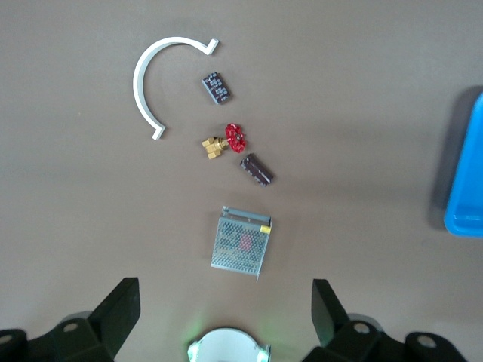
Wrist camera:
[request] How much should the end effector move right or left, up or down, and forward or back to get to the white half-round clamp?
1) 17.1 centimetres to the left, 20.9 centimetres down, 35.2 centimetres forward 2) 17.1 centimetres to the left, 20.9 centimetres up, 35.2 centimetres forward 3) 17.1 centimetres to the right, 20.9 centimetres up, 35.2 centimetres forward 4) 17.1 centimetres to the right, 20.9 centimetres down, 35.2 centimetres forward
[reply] 2
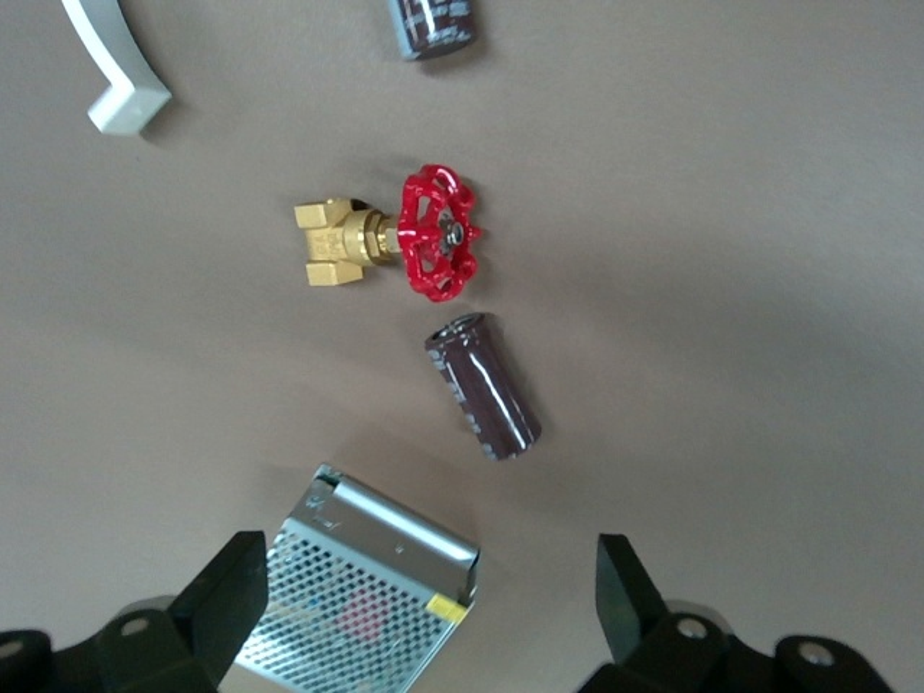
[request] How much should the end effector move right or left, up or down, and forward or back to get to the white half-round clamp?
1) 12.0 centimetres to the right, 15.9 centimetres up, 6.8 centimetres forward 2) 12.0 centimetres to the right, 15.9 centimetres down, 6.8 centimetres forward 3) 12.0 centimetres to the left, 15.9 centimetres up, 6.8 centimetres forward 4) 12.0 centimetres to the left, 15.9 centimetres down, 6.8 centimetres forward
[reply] 3
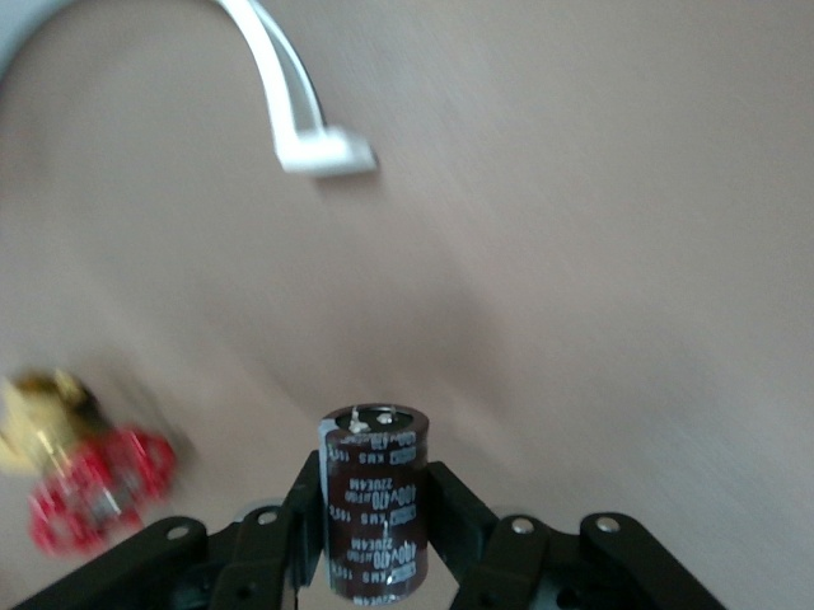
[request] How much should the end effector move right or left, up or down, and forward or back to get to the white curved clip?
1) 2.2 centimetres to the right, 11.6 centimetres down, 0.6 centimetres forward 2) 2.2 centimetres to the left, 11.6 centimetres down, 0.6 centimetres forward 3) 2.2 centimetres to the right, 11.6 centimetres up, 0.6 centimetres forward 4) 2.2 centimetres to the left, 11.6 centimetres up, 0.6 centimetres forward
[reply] 4
